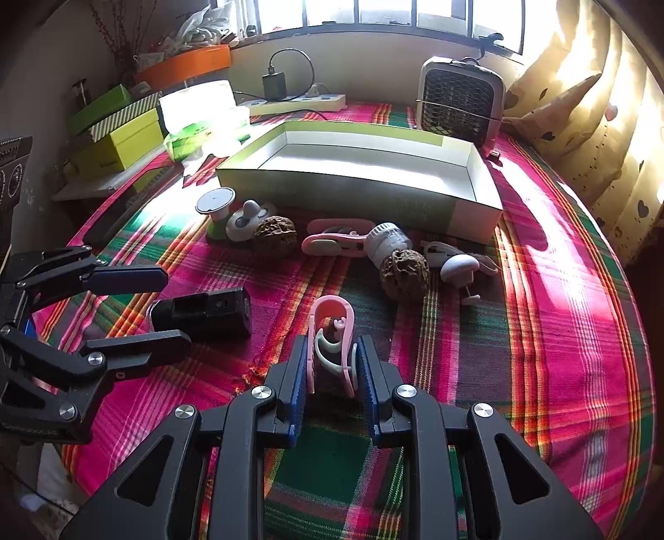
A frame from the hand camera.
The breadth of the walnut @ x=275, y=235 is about 2.9 cm.
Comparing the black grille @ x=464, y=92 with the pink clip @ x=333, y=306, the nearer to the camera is the pink clip.
